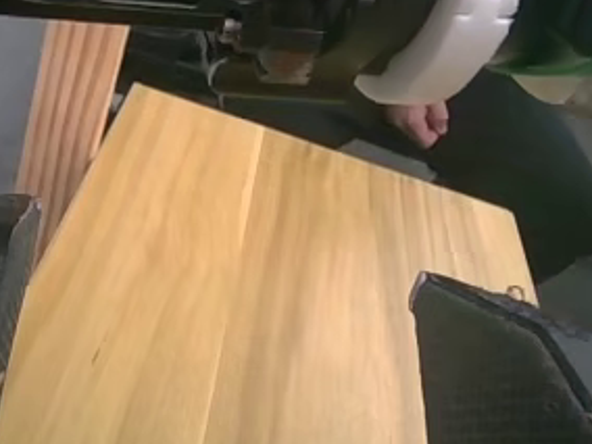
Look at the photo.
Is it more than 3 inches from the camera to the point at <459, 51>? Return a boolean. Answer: true
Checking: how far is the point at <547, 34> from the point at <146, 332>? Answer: about 12.3 inches
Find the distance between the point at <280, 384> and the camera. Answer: about 15.8 inches
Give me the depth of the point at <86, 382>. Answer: about 15.0 inches
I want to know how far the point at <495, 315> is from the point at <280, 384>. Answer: about 12.7 inches
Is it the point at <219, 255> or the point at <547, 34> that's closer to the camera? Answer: the point at <547, 34>
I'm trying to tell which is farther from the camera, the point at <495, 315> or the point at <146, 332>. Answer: the point at <146, 332>
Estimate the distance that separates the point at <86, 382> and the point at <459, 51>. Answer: about 11.6 inches
